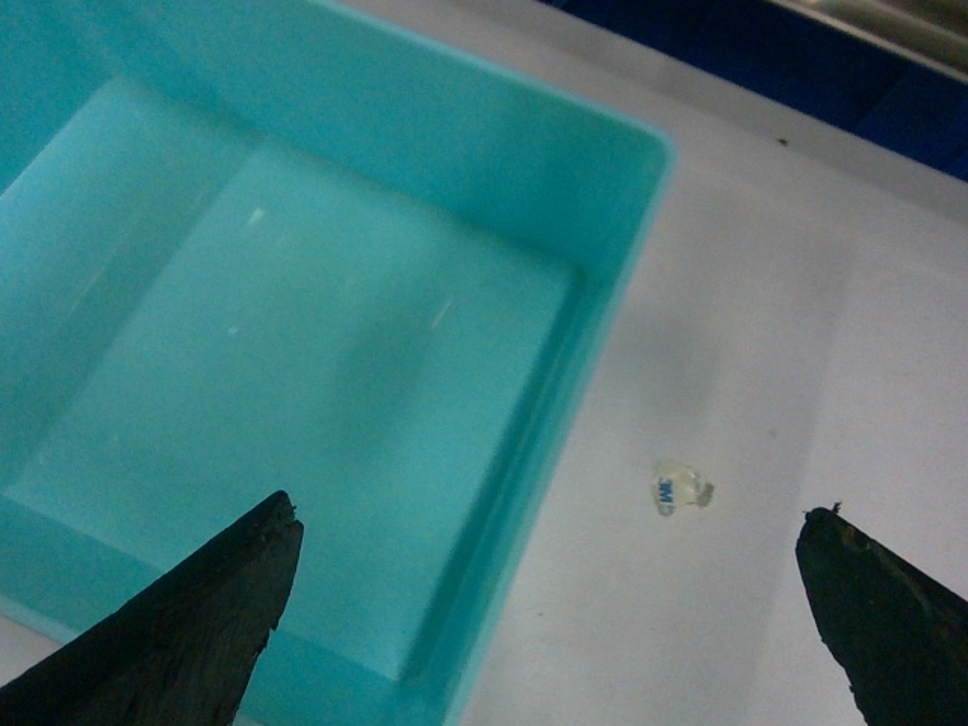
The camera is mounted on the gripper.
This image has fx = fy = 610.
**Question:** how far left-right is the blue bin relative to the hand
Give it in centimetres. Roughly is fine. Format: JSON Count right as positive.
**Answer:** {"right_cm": -10}

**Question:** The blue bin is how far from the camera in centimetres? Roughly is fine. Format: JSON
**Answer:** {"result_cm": 31}

